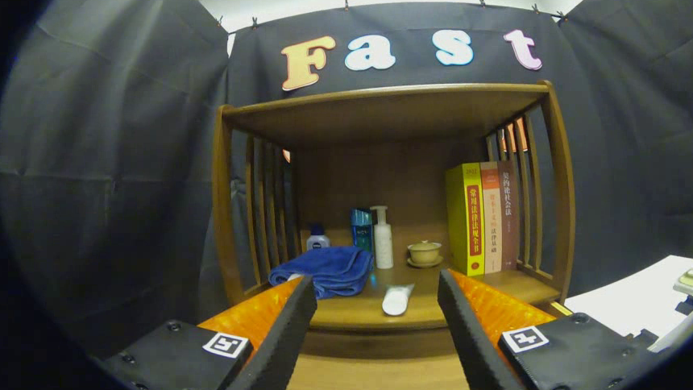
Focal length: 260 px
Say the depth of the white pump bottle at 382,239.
26.5 inches

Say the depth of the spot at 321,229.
28.5 inches

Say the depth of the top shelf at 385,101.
15.6 inches

